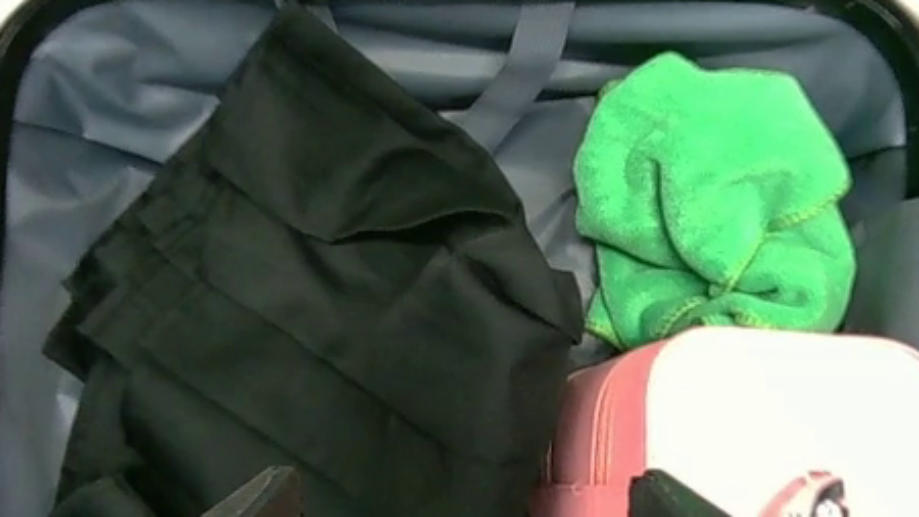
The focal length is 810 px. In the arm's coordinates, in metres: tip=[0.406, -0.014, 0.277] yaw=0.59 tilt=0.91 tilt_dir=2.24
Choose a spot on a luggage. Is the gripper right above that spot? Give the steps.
Luggage: pixel (78, 95)
Going straight down, the gripper lands at: (510, 443)
Offset right in the image ≈ -0.209 m
Offset up in the image ≈ 0.165 m
Image right, in the arm's axes = (cos(yaw), sin(yaw)) = (cos(0.59), sin(0.59)) = (0.831, 0.556)
Image up, in the arm's axes = (-sin(yaw), cos(yaw)) = (-0.556, 0.831)
Move = offset right × image right + offset up × image up = -0.209 × (0.831, 0.556) + 0.165 × (-0.556, 0.831) = (-0.265, 0.021) m
New position = tip + move = (0.406, -0.014) + (-0.265, 0.021) = (0.141, 0.007) m
Length of the move = √((-0.265)² + 0.021²) = 0.266 m
Lined up (within 0.02 m)? 0.266 ≥ 0.02, so no
